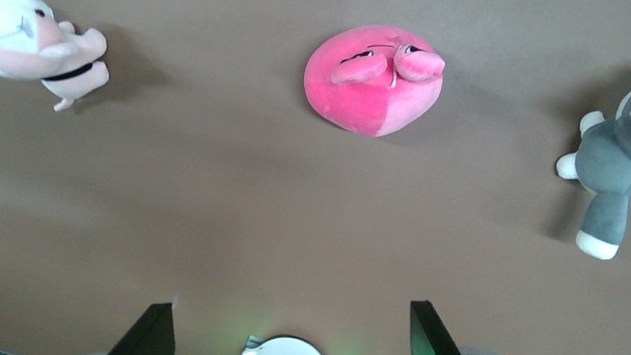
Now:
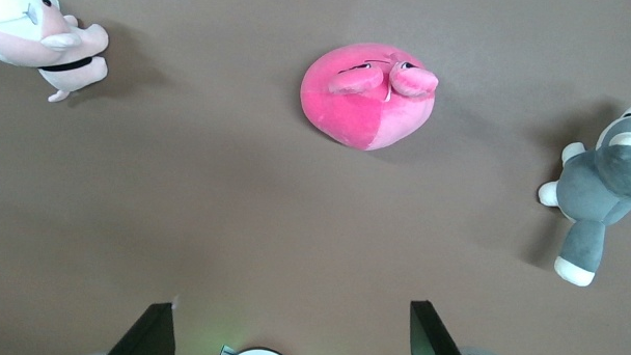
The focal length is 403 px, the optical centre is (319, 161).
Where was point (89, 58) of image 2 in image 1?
[89, 64]
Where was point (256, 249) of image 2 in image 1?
[273, 241]
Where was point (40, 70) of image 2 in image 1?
[43, 81]
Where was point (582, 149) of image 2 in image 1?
[601, 119]
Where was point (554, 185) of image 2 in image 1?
[573, 157]
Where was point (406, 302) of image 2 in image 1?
[426, 283]
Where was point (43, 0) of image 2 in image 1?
[35, 11]
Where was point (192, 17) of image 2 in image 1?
[188, 12]
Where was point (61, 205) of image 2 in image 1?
[79, 210]
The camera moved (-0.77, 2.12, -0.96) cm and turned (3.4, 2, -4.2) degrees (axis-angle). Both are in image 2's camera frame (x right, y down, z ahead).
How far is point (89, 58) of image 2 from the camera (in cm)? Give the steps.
In image 1: (89, 64)
Lens distortion: small
Corrected for the turn = (89, 64) rotated by (-3.4, -2, 4.2) degrees = (80, 70)
Shift in y = 70 − 58 = 12 px
Pixels from centre = 70 − 161 = -91 px
Depth = (focal length × move down − pixels from centre × move ahead) / shift = (403 × 2.12 − (-91) × (-0.96)) / 12 = (854.36 − 87.36) / 12 = 767 / 12 = 63.9 cm
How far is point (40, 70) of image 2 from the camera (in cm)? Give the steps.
In image 1: (43, 81)
Lens distortion: small
Corrected for the turn = (43, 81) rotated by (-3.4, -2, 4.2) degrees = (31, 83)
Shift in y = 83 − 70 = 13 px
Pixels from centre = 83 − 161 = -78 px
Depth = (focal length × move down − pixels from centre × move ahead) / shift = (403 × 2.12 − (-78) × (-0.96)) / 13 = (854.36 − 74.88) / 13 = 779.48 / 13 = 60.0 cm
